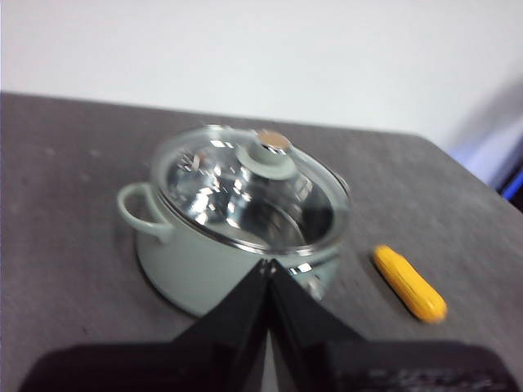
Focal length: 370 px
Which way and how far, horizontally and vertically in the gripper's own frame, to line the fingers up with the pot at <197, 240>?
Left: 6.5 centimeters; down: 8.8 centimeters.

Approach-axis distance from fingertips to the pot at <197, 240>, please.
About 19.4 centimeters.

